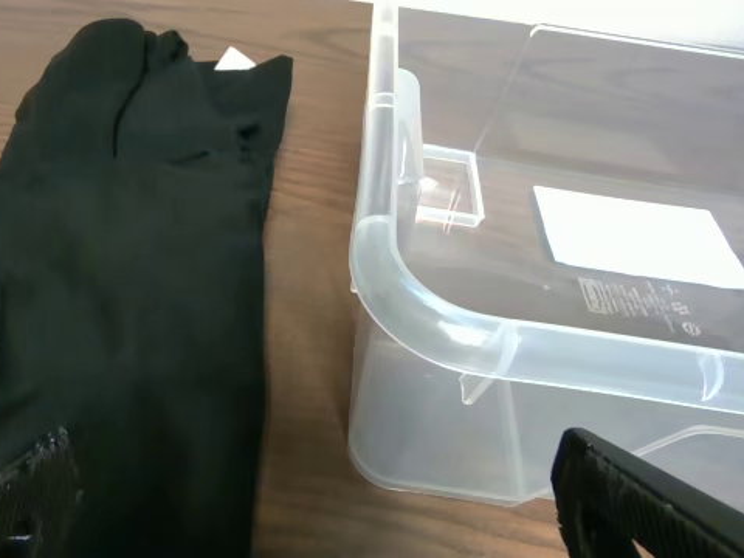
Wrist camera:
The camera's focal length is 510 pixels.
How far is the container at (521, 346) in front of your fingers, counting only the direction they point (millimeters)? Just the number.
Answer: 26
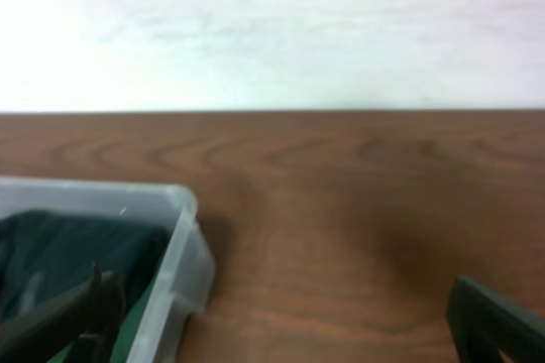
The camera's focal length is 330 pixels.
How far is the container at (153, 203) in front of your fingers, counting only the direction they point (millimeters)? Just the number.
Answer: 227
